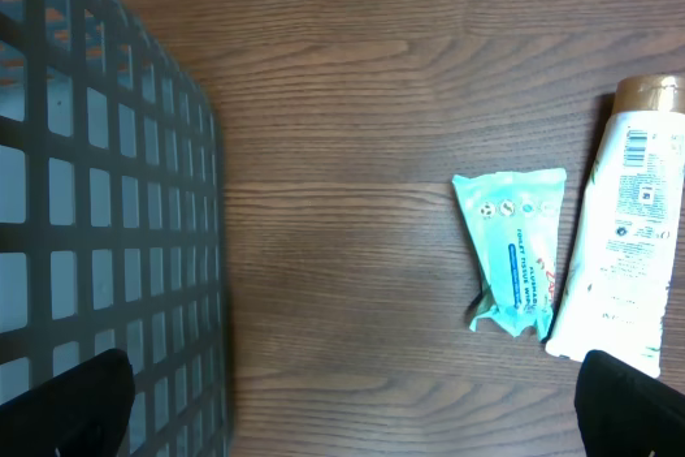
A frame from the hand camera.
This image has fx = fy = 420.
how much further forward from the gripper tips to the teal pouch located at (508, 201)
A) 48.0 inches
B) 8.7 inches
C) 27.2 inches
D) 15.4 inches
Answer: B) 8.7 inches
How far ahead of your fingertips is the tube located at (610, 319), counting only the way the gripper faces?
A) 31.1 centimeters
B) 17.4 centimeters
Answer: B) 17.4 centimeters
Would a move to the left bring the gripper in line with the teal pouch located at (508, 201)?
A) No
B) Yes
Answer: A) No
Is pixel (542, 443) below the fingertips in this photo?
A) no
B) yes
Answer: B) yes
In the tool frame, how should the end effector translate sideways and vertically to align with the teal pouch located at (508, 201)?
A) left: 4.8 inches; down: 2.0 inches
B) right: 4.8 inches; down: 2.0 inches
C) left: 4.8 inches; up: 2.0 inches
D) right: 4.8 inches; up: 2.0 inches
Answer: B) right: 4.8 inches; down: 2.0 inches
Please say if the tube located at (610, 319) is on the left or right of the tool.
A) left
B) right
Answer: B) right
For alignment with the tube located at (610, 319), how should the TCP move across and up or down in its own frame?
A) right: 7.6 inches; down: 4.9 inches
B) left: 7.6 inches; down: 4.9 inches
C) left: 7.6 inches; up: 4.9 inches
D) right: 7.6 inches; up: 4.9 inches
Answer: A) right: 7.6 inches; down: 4.9 inches
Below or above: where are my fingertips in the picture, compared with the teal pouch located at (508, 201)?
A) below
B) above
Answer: A) below
